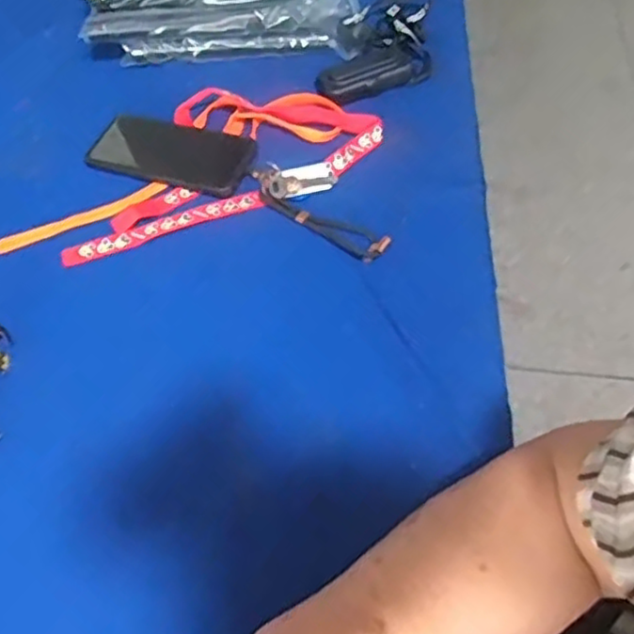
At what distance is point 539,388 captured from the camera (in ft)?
4.614

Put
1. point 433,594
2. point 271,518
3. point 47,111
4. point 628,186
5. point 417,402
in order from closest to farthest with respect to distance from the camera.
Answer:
point 433,594 → point 271,518 → point 417,402 → point 47,111 → point 628,186

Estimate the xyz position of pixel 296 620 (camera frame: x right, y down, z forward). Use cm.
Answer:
(-1.1, 16.0, 38.5)

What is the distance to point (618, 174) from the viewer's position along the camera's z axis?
1.728 meters

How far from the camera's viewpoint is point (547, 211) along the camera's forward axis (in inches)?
63.28

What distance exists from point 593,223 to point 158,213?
1268 mm

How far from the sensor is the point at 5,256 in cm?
62.5

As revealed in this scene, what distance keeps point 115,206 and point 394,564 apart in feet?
1.386

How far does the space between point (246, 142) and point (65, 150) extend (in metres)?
0.199

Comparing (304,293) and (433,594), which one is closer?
(433,594)

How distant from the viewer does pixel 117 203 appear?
0.650 meters

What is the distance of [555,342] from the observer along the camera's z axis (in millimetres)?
1436

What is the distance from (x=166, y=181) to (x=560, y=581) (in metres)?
0.480

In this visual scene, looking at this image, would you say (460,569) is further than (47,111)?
No

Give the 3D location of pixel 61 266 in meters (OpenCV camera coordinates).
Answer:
(-0.230, -0.047, 0.610)

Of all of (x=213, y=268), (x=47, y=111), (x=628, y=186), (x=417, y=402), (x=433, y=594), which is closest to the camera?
(x=433, y=594)

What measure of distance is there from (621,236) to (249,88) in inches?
44.90

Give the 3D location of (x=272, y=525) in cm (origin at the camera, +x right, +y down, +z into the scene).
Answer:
(-3.0, 13.8, 47.7)

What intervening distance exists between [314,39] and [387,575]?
61.0 centimetres

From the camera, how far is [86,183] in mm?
671

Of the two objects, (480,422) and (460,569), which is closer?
(460,569)

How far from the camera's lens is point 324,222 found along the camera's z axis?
0.629 m

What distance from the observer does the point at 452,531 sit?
0.412 m
